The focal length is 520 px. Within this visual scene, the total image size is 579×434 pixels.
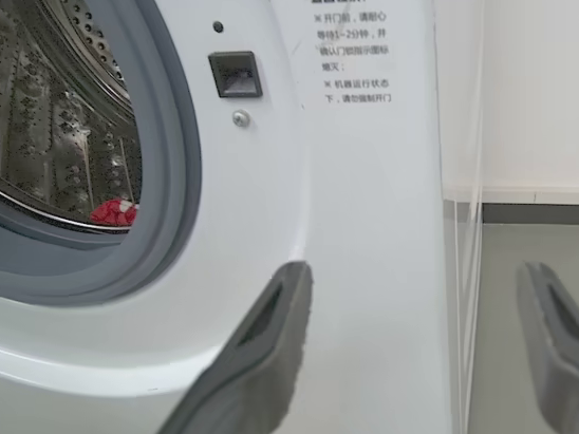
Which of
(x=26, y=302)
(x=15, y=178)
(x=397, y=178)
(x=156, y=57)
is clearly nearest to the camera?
(x=397, y=178)

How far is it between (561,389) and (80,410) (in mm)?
482

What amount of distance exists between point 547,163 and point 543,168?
12 millimetres

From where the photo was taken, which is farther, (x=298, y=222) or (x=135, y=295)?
(x=135, y=295)

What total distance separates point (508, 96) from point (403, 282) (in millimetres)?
618

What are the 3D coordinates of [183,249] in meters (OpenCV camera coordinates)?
(-0.066, 0.021, 0.355)

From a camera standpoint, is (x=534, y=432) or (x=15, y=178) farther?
(x=15, y=178)

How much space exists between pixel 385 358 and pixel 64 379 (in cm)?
29.0

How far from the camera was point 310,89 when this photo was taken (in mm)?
235

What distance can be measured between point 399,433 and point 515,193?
0.615 metres

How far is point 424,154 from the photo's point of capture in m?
0.234

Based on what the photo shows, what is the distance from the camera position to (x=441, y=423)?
1.137 feet

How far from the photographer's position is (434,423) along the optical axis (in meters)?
0.347

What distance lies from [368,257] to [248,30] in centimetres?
12.6

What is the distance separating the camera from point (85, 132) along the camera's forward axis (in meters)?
0.742

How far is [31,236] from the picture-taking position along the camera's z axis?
501mm

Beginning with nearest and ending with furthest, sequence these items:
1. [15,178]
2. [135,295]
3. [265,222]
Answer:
[265,222] → [135,295] → [15,178]

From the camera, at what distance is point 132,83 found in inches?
11.35

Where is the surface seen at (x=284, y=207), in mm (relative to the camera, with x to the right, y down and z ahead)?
(-2, -5, 299)

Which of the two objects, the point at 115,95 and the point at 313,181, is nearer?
the point at 313,181

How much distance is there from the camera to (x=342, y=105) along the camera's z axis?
0.234 m

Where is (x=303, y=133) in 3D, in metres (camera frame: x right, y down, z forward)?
(0.007, -0.039, 0.251)

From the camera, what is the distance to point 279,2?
0.720 feet
